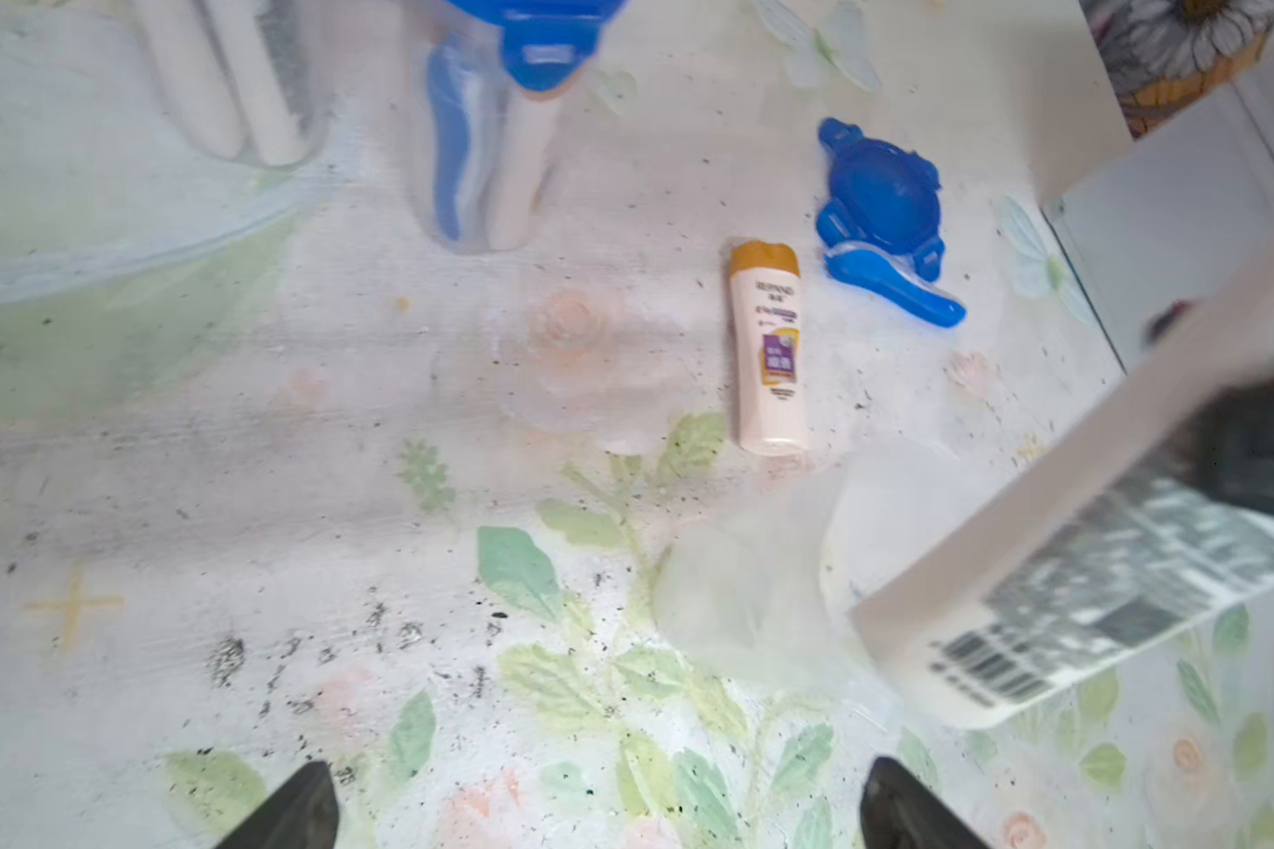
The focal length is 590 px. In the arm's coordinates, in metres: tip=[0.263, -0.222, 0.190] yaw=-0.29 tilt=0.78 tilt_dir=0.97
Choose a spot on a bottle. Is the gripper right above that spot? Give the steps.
Bottle: at (767, 293)
Where the gripper would land: (491, 693)
Error right in the picture ≈ 0.145 m
Error up in the picture ≈ 0.202 m
Picture right, in the arm's axes = (cos(yaw), sin(yaw)) = (cos(-0.29), sin(-0.29)) = (0.958, -0.286)
Picture up, in the arm's axes = (-sin(yaw), cos(yaw)) = (0.286, 0.958)
Move = error right · picture right + error up · picture up = 0.145 · (0.958, -0.286) + 0.202 · (0.286, 0.958) = (0.197, 0.152) m
Target = tip + move = (0.263, -0.222) + (0.197, 0.152) = (0.460, -0.070) m
Length of the move = √(0.197² + 0.152²) = 0.249 m
Lined up (within 0.02 m)? 0.249 ≥ 0.02, so no
